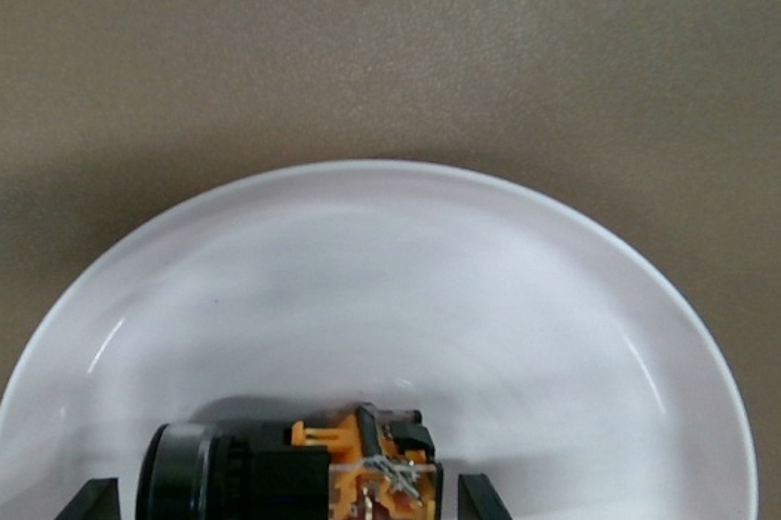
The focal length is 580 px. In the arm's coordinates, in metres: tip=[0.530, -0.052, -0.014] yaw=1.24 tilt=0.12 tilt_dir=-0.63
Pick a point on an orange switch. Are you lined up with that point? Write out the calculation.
Orange switch: pixel (294, 513)
Spot straight below the gripper: (288, 486)
Error right in the picture ~ 0.005 m
Error up in the picture ~ 0.016 m (measured parallel to the ground, though from here the point appears below the landing spot)
Picture right, in the arm's axes = (cos(yaw), sin(yaw)) = (cos(1.24), sin(1.24)) = (0.325, 0.946)
Picture up, in the arm's axes = (-sin(yaw), cos(yaw)) = (-0.946, 0.325)
Move = error right * picture right + error up * picture up = 0.005 * (0.325, 0.946) + 0.016 * (-0.946, 0.325) = (-0.014, 0.010) m
Goal = tip + move = (0.530, -0.052) + (-0.014, 0.010) = (0.516, -0.042) m
Distance to move = sqrt((-0.014)**2 + 0.010**2) = 0.017 m
Lined up (within 0.02 m)? 0.017 < 0.02, so yes
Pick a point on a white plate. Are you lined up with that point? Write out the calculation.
White plate: pixel (368, 292)
Spot straight below the gripper: (288, 486)
Error right in the picture ~ 0.022 m
Error up in the picture ~ 0.059 m
Picture right, in the arm's axes = (cos(yaw), sin(yaw)) = (cos(1.24), sin(1.24)) = (0.325, 0.946)
Picture up, in the arm's axes = (-sin(yaw), cos(yaw)) = (-0.946, 0.325)
Move = error right * picture right + error up * picture up = 0.022 * (0.325, 0.946) + 0.059 * (-0.946, 0.325) = (-0.049, 0.040) m
Goal = tip + move = (0.530, -0.052) + (-0.049, 0.040) = (0.481, -0.012) m
Distance to move = sqrt((-0.049)**2 + 0.040**2) = 0.063 m
Lined up (within 0.02 m)? 0.063 >= 0.02, so no
